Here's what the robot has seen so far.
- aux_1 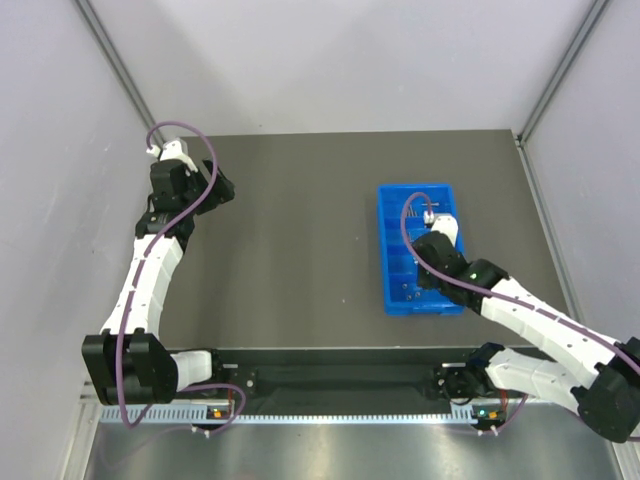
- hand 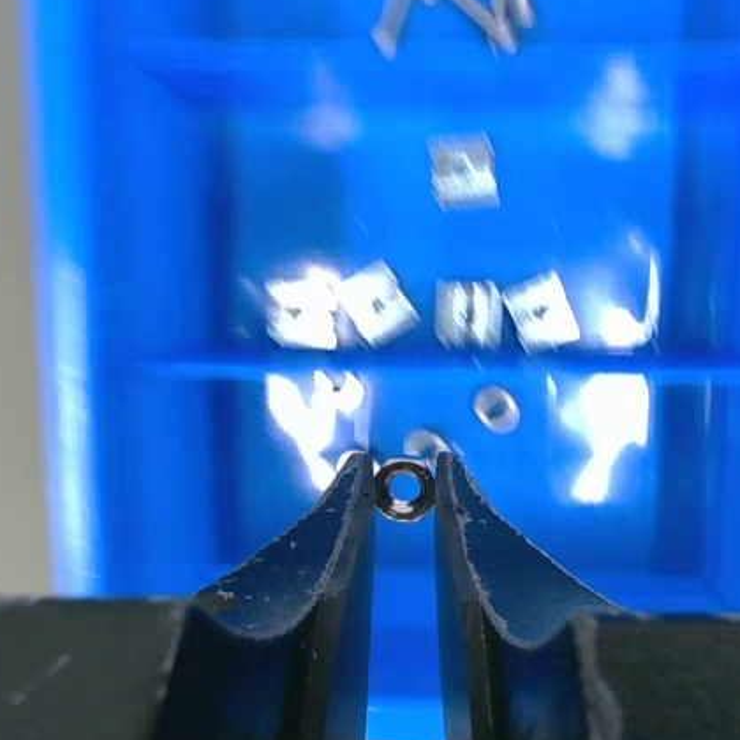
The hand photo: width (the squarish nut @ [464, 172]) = 0.02 meters
